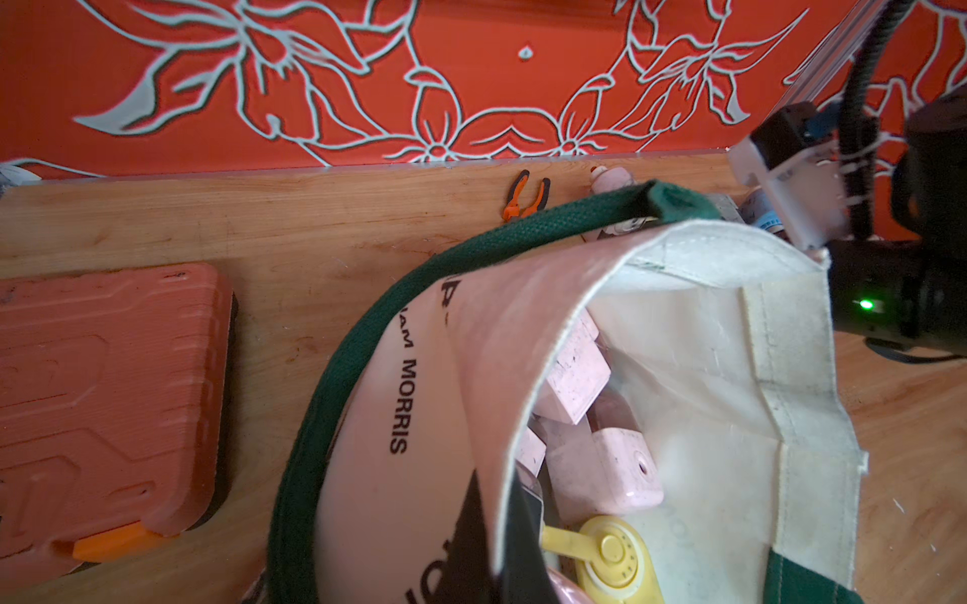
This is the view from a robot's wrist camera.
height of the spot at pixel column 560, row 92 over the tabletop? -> 8.7 cm
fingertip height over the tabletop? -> 20.1 cm
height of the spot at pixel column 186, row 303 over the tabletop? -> 5.4 cm
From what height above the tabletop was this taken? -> 30.6 cm
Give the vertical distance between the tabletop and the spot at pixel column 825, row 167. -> 20.7 cm
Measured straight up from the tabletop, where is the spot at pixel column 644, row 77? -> 11.0 cm
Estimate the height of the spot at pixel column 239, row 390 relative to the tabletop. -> 0.0 cm
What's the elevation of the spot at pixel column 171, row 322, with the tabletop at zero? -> 5.4 cm
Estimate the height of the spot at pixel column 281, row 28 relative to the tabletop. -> 14.4 cm
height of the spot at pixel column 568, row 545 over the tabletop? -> 8.0 cm
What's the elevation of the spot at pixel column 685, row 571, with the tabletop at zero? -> 4.7 cm
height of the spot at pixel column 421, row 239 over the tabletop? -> 0.0 cm
